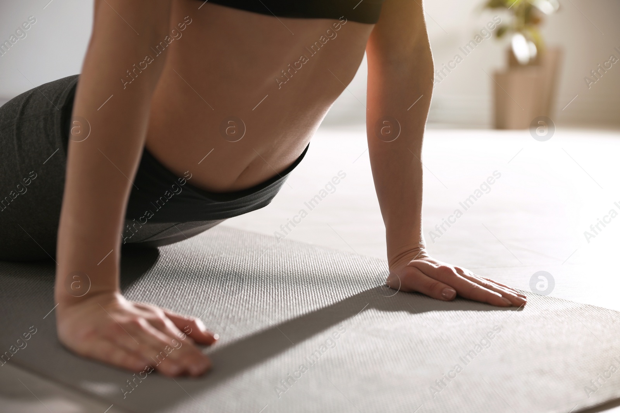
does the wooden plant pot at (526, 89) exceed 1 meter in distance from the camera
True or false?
True.

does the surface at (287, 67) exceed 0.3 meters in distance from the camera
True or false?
True.

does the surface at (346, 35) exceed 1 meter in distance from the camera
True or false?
False.

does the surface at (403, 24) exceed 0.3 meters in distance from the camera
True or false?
True.

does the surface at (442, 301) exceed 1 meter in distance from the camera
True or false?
False.

